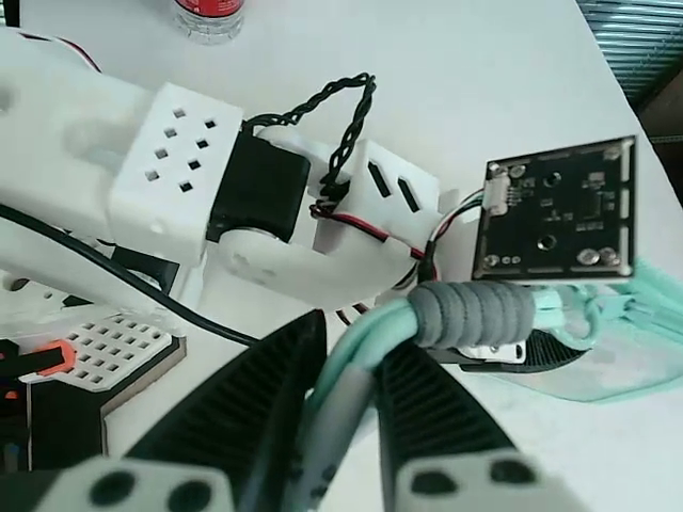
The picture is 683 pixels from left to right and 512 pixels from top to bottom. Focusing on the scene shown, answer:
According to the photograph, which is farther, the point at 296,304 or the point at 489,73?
the point at 489,73

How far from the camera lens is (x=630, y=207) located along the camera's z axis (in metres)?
0.148

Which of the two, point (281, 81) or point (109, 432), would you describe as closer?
point (109, 432)

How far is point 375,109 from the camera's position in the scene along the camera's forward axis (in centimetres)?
45.5

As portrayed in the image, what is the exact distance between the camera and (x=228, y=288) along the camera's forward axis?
0.361 meters

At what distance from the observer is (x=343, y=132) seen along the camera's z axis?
438mm

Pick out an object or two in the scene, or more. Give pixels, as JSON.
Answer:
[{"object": "grey ribbed sleeve", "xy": [475, 314]}]

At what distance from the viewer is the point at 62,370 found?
0.306 m

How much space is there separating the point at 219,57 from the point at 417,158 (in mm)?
203

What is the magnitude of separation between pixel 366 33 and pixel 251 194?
38.3 cm

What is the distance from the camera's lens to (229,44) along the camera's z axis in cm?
44.7

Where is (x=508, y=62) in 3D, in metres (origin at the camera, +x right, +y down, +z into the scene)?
(0.174, -0.216, 0.538)

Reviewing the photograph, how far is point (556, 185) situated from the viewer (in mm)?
165

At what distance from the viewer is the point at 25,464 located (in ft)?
0.906

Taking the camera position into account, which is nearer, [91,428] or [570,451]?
[91,428]

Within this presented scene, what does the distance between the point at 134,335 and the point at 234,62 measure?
0.262 meters

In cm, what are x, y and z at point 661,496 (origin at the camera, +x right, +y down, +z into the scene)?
(25.1, 19.5, 38.9)

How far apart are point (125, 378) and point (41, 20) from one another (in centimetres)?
32.2
